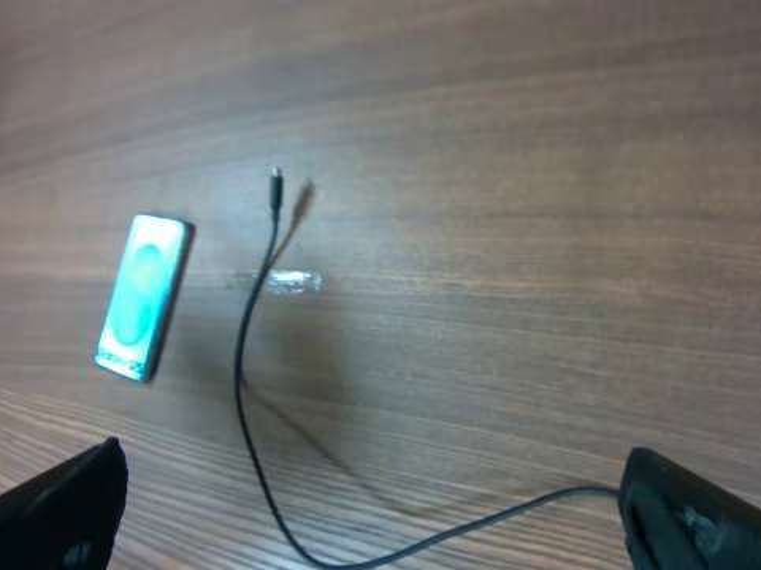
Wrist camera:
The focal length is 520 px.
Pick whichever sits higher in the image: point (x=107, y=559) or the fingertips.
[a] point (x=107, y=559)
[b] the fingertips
[b] the fingertips
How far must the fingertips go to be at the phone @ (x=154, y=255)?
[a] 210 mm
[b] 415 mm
[b] 415 mm
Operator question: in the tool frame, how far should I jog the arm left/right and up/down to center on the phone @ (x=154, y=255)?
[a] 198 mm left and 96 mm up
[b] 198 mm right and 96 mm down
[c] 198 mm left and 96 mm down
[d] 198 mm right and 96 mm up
[c] 198 mm left and 96 mm down
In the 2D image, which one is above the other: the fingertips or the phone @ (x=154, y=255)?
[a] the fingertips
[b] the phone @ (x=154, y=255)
[b] the phone @ (x=154, y=255)
